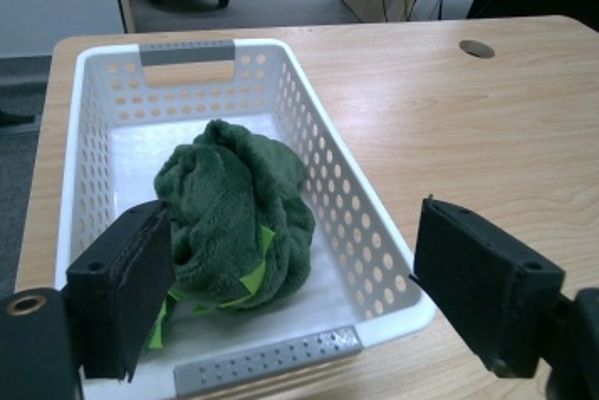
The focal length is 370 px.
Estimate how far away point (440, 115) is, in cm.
39.7
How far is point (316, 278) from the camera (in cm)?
25.7
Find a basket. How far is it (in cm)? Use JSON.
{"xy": [359, 306], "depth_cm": 23.8}
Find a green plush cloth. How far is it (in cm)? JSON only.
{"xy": [230, 178], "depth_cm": 19.0}
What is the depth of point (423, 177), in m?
0.334
